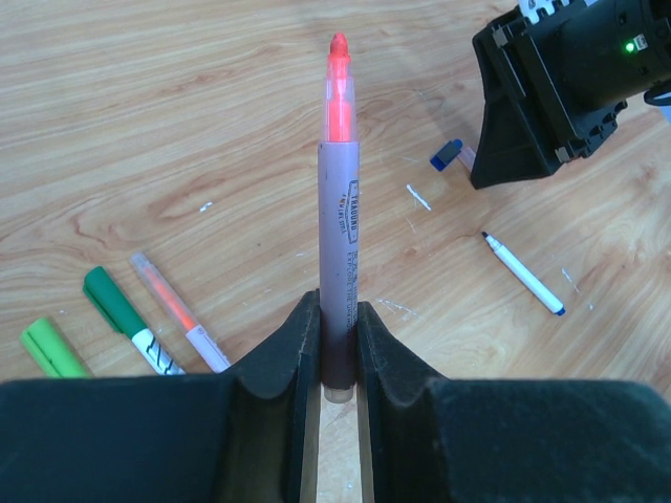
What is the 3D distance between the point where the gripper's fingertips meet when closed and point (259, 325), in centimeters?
10.8

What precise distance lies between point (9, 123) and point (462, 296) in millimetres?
307

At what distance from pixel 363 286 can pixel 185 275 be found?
0.367ft

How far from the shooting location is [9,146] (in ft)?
0.759

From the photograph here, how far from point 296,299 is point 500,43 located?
0.195 metres

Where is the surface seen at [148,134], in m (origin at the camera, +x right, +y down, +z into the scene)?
(-0.125, -0.078, 0.261)

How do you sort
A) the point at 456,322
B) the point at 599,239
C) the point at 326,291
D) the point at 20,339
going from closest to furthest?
the point at 326,291, the point at 20,339, the point at 456,322, the point at 599,239

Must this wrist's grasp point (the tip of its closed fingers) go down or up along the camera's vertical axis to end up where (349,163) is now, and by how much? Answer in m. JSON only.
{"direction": "up", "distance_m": 0.042}

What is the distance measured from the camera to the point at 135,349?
21.7 centimetres

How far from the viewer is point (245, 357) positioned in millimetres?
91

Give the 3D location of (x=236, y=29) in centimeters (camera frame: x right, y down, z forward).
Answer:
(-8.2, -17.5, 31.4)

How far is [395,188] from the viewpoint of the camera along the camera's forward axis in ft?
1.022

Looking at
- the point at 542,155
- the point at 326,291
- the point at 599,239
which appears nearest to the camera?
the point at 326,291

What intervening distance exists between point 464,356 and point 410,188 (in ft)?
0.428

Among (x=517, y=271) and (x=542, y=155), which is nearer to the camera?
(x=542, y=155)

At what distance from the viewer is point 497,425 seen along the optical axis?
31 millimetres

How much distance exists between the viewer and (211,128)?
278 mm

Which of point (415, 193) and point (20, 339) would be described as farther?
point (415, 193)

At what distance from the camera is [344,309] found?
0.118 meters

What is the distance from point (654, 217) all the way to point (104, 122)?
489 millimetres

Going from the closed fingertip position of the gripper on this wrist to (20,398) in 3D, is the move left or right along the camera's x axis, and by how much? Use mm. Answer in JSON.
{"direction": "left", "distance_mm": 26}

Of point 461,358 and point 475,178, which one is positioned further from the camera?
point 475,178

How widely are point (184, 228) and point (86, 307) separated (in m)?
0.068

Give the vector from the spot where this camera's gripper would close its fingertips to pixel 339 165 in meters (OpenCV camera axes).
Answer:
(0.000, -0.041, -0.046)

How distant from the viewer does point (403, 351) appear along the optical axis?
94mm

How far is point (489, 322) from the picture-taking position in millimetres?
297

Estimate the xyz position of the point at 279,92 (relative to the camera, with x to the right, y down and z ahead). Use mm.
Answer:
(-47, -122, 307)
